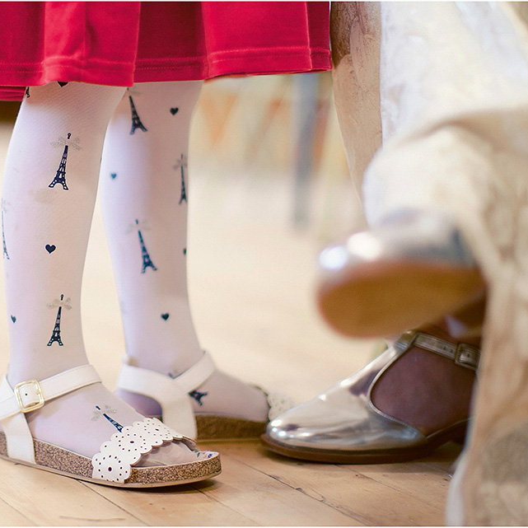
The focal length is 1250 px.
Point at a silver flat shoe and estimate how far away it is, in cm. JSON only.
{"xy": [360, 418], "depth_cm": 89.4}
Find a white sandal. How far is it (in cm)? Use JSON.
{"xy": [109, 452], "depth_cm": 83.1}
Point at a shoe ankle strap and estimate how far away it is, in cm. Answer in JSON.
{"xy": [38, 392], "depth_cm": 85.8}
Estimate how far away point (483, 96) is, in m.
0.695
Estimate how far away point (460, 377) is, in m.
0.891
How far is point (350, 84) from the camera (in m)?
0.861
